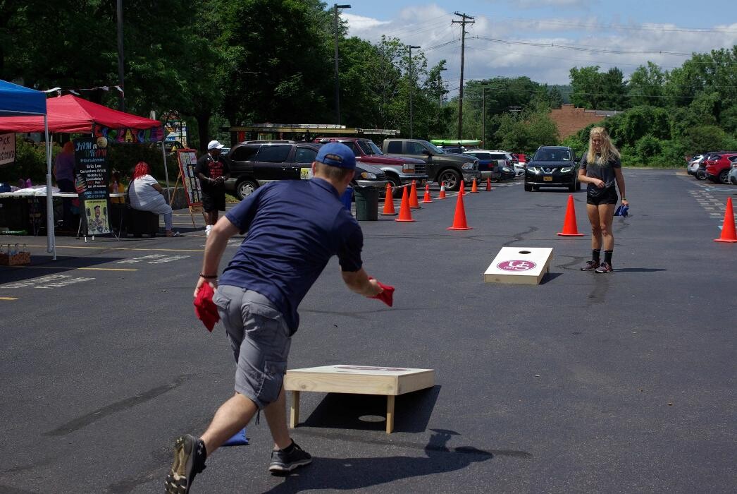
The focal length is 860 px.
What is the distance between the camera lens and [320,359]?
274 inches

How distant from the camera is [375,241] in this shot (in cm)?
1598

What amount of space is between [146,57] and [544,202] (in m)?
15.0

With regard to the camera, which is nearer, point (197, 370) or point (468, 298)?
point (197, 370)

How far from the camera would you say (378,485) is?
436 cm

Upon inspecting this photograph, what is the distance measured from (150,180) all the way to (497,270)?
28.0 ft

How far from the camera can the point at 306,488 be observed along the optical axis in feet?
14.1

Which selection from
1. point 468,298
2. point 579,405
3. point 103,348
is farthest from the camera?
point 468,298

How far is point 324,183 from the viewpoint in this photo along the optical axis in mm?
4324

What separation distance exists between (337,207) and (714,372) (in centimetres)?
379

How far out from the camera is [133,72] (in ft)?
98.6

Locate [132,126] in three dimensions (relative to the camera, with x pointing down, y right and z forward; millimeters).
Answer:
(-2487, -4893, 17719)

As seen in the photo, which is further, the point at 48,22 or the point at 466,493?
the point at 48,22

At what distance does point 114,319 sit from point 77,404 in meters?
2.96

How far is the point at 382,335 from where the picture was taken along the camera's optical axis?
785 centimetres

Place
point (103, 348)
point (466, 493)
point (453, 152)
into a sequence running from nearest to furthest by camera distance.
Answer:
point (466, 493) < point (103, 348) < point (453, 152)

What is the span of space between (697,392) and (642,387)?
0.36 metres

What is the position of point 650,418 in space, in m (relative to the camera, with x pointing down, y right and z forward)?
(1.09, 1.79, 5.42)

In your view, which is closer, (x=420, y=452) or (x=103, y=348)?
(x=420, y=452)

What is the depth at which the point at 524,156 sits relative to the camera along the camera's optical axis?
69.0 m

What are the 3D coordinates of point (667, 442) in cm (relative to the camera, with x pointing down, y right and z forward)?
(114, 174, 497)

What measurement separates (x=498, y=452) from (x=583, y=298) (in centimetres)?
517

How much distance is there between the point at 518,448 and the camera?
16.0 ft
